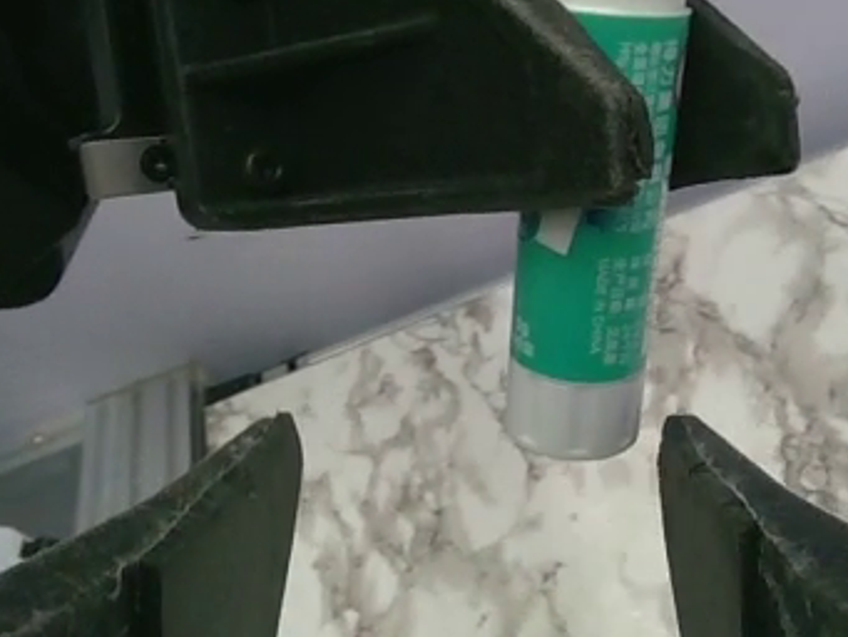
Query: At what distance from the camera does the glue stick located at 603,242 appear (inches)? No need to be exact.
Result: 5 inches
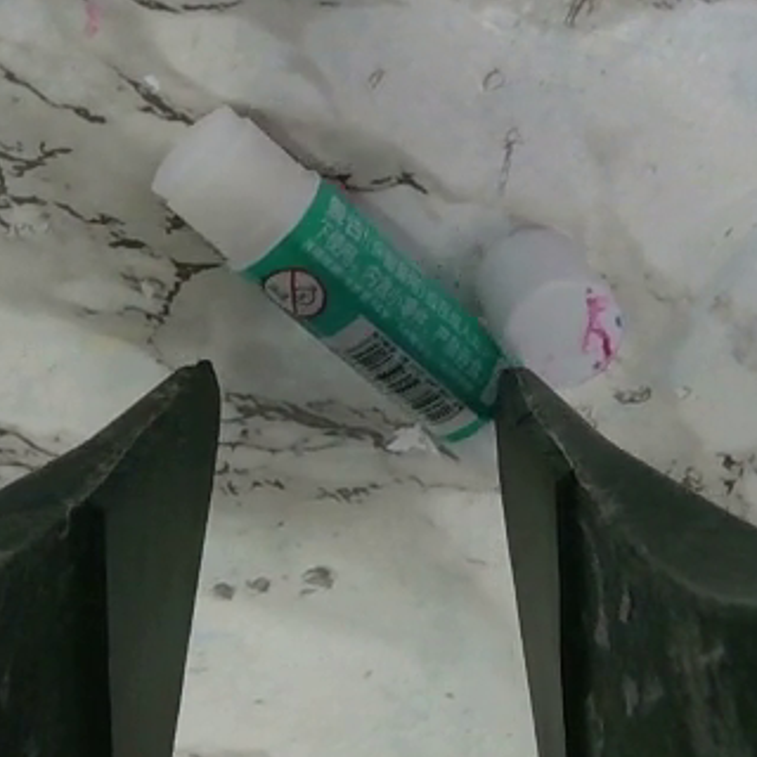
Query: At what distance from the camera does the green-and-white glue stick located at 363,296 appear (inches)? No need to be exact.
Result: 6 inches
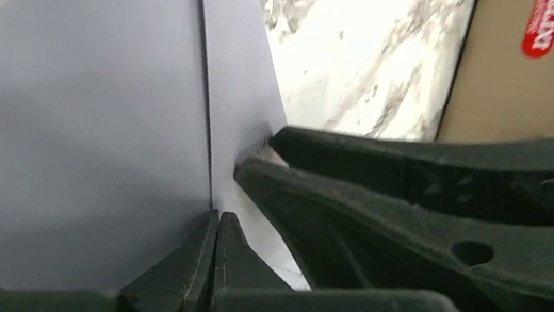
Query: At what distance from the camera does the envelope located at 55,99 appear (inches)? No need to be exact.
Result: 4 inches
